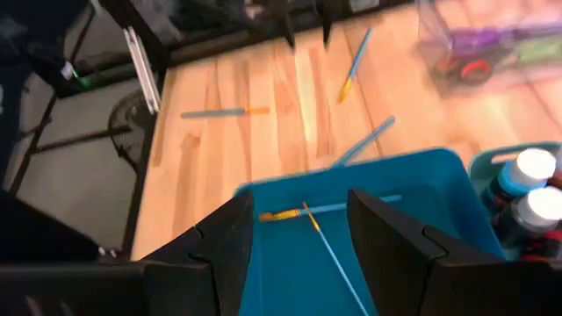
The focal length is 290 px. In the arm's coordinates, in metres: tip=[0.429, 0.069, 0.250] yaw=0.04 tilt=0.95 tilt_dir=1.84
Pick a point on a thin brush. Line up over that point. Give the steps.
Thin brush: pixel (317, 226)
Where the gripper would land: (361, 289)
Error right in the picture ≈ -0.043 m
Error up in the picture ≈ 0.074 m
Picture right, in the arm's axes = (cos(yaw), sin(yaw)) = (cos(0.04), sin(0.04)) = (0.999, 0.040)
Picture up, in the arm's axes = (-sin(yaw), cos(yaw)) = (-0.040, 0.999)
Move = error right * picture right + error up * picture up = -0.043 * (0.999, 0.040) + 0.074 * (-0.040, 0.999) = (-0.046, 0.072) m
Target = tip + move = (0.429, 0.069) + (-0.046, 0.072) = (0.383, 0.141) m
Length of the move = sqrt((-0.046)^2 + 0.072^2) = 0.085 m
Lined up before moving (within 0.02 m)? 0.085 >= 0.02, so no
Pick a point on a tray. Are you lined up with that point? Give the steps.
Tray: pixel (295, 285)
Where the gripper would land: (361, 289)
Error right in the picture ≈ -0.076 m
Error up in the picture ≈ 0.007 m
Picture right, in the arm's axes = (cos(yaw), sin(yaw)) = (cos(0.04), sin(0.04)) = (0.999, 0.040)
Picture up, in the arm's axes = (-sin(yaw), cos(yaw)) = (-0.040, 0.999)
Move = error right * picture right + error up * picture up = -0.076 * (0.999, 0.040) + 0.007 * (-0.040, 0.999) = (-0.076, 0.004) m
Target = tip + move = (0.429, 0.069) + (-0.076, 0.004) = (0.353, 0.073) m
Length of the move = sqrt((-0.076)^2 + 0.004^2) = 0.076 m
Lined up (within 0.02 m)? 0.076 >= 0.02, so no
